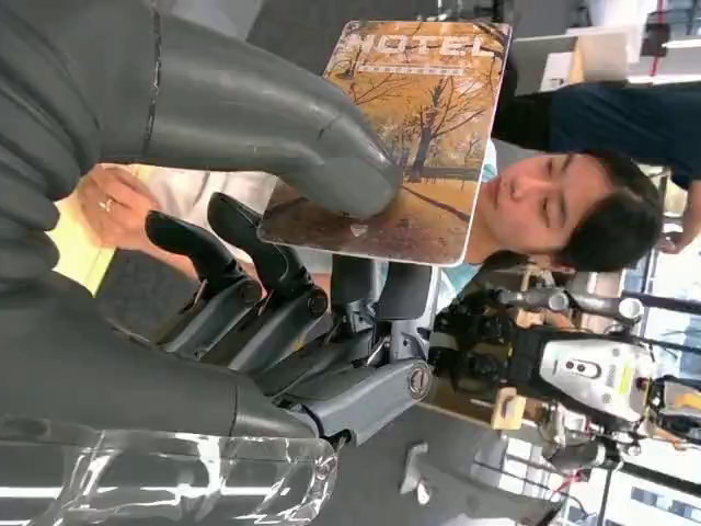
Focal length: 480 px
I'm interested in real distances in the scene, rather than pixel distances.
The vector from the spot at pixel (x=507, y=213) to the spot at pixel (x=100, y=185) has a length of 522 mm.
The spot at pixel (x=551, y=174) has a depth from the camera of 624 mm.
Seen from the camera, the spot at pixel (x=100, y=185) lies at a depth of 567 mm.
The z-distance from the camera to the spot at pixel (x=507, y=213) is 663 mm.
